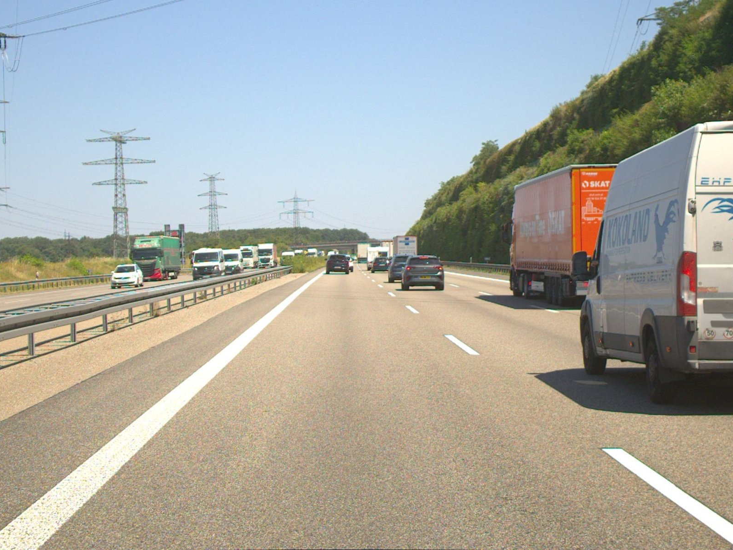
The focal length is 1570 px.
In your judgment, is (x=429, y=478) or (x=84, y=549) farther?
(x=429, y=478)

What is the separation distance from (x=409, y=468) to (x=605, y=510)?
7.15ft

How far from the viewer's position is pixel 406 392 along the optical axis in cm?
1763

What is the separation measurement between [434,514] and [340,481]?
4.51 feet

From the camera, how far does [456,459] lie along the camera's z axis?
11803 mm

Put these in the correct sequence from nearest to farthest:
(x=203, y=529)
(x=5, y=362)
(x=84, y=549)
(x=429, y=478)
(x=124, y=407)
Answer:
(x=84, y=549) → (x=203, y=529) → (x=429, y=478) → (x=124, y=407) → (x=5, y=362)

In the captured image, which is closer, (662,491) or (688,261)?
(662,491)

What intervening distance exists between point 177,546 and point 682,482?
13.0 feet

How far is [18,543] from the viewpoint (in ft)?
27.3

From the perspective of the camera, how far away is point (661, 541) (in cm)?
860

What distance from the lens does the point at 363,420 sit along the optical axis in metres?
14.7

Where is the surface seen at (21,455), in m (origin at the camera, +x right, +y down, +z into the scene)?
(-2.63, 1.36, 11.91)

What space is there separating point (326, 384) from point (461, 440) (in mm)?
5665

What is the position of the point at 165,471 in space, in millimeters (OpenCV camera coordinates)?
(-1412, 1373, 11024)

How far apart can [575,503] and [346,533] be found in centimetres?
186

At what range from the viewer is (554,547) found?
27.3 ft

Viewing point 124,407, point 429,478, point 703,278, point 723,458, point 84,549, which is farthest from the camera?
point 124,407

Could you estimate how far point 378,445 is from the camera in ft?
41.5

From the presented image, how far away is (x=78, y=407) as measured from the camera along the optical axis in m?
15.7

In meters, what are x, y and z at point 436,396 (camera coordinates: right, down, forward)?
(0.77, 1.33, 17.27)

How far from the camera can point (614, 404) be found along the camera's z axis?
16134 millimetres

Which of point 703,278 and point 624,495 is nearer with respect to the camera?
point 624,495

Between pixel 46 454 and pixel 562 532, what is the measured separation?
15.6 feet
